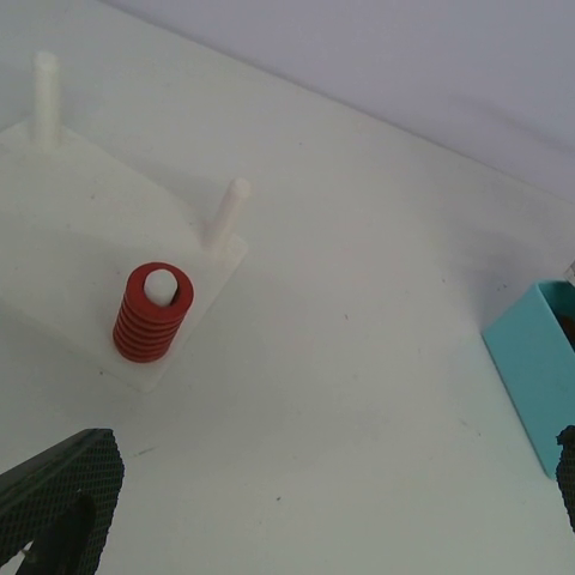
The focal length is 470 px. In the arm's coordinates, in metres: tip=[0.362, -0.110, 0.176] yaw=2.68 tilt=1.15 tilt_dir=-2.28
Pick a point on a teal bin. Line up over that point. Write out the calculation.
Teal bin: pixel (549, 370)
Going straight down, the gripper lands at: (166, 562)
Error right in the image ≈ 0.237 m
Error up in the image ≈ 0.127 m
Image right, in the arm's axes = (cos(yaw), sin(yaw)) = (cos(2.68), sin(2.68)) = (-0.895, 0.445)
Image up, in the arm's axes = (-sin(yaw), cos(yaw)) = (-0.445, -0.895)
Move = error right × image right + error up × image up = 0.237 × (-0.895, 0.445) + 0.127 × (-0.445, -0.895) = (-0.269, -0.008) m
Goal = tip + move = (0.362, -0.110) + (-0.269, -0.008) = (0.093, -0.118) m
Distance to move = √((-0.269)² + (-0.008)²) = 0.269 m
Lined up to begin with (within 0.02 m)? 0.269 ≥ 0.02, so no
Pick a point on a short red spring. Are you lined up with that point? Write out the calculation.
Short red spring: pixel (152, 314)
Going straight down, the gripper lands at: (166, 562)
Error right in the image ≈ -0.036 m
Error up in the image ≈ 0.087 m
Image right, in the arm's axes = (cos(yaw), sin(yaw)) = (cos(2.68), sin(2.68)) = (-0.895, 0.445)
Image up, in the arm's axes = (-sin(yaw), cos(yaw)) = (-0.445, -0.895)
Move = error right × image right + error up × image up = -0.036 × (-0.895, 0.445) + 0.087 × (-0.445, -0.895) = (-0.006, -0.094) m
Goal = tip + move = (0.362, -0.110) + (-0.006, -0.094) = (0.356, -0.204) m
Distance to move = √((-0.006)² + (-0.094)²) = 0.094 m
Lined up (within 0.02 m)? 0.094 ≥ 0.02, so no
